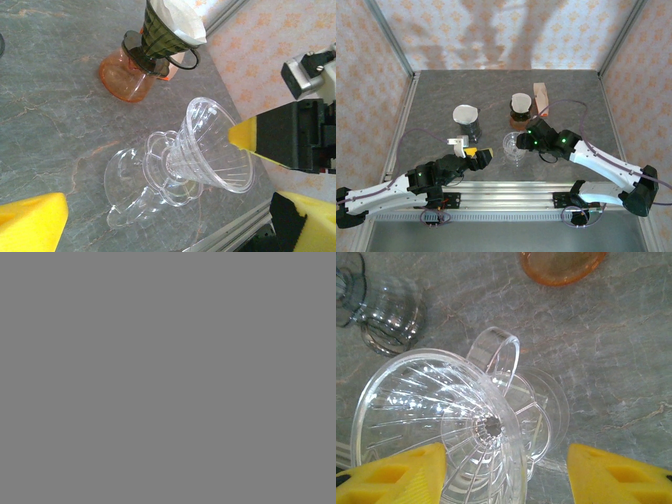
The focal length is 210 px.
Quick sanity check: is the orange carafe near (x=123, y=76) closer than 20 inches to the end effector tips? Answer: Yes.
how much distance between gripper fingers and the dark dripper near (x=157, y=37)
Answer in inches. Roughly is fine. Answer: 10 inches.
